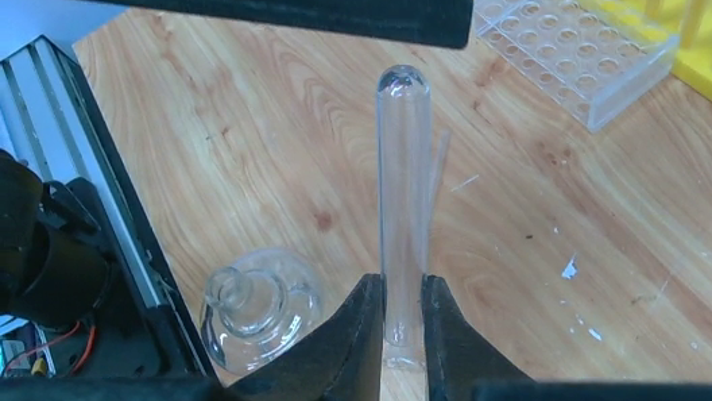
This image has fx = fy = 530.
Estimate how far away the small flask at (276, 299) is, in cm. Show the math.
Physical size ≈ 7.3 cm
Edge pixels: (203, 335), (318, 280)
Apparent size = √((318 - 203)² + (335 - 280)²) = 127 px
Distance from the camera = focal length × physical size / apparent size = 530 × 7.3 / 127 = 30.5 cm
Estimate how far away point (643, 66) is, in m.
0.339
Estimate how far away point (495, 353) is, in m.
0.092
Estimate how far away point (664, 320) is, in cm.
30.5
